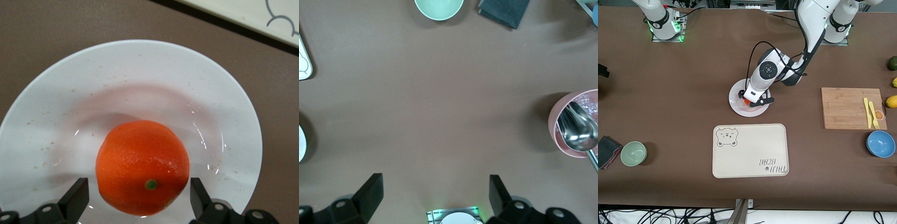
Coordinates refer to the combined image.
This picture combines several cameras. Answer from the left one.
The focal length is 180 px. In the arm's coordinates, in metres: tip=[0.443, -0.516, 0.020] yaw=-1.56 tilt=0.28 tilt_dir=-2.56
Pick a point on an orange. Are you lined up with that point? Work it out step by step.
Orange: at (142, 165)
Where the gripper would land: (139, 182)
Error right in the image ≈ 0.000 m
Error up in the image ≈ 0.039 m
Image right, in the arm's axes = (cos(yaw), sin(yaw)) = (cos(-1.56), sin(-1.56)) = (0.011, -1.000)
Image up, in the arm's axes = (-sin(yaw), cos(yaw)) = (1.000, 0.011)
Move = error right × image right + error up × image up = 0.000 × (0.011, -1.000) + 0.039 × (1.000, 0.011) = (0.039, 0.000) m
Goal = tip + move = (0.443, -0.516) + (0.039, 0.000) = (0.482, -0.516) m
Distance to move = √(0.039² + 0.000²) = 0.039 m
Lined up (within 0.02 m)? 0.039 ≥ 0.02, so no
